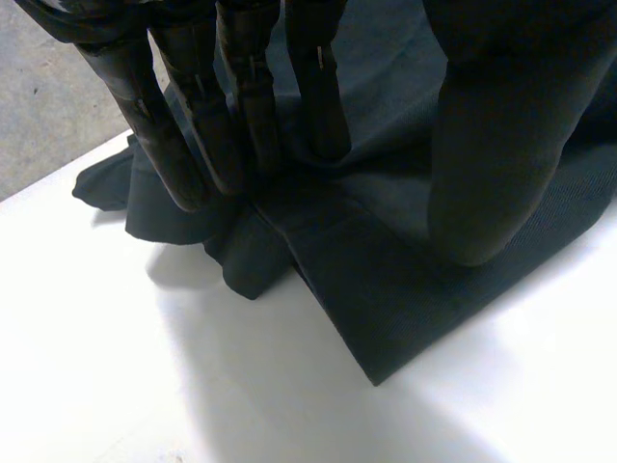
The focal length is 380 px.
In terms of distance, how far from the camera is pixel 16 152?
1.712 feet

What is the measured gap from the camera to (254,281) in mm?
167

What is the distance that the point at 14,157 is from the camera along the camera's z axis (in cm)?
52.3

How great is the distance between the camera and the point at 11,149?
0.518 metres

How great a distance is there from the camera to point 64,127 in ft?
1.786

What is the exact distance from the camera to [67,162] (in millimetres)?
560

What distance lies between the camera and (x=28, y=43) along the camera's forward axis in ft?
1.621

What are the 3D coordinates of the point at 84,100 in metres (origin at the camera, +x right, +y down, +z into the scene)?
(-0.329, -0.196, 0.548)

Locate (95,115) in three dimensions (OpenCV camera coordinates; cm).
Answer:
(-32.0, -17.9, 56.2)

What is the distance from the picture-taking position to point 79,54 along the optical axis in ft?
1.732

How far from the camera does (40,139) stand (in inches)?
20.97

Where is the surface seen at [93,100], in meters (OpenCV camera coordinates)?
(-0.320, -0.198, 0.555)
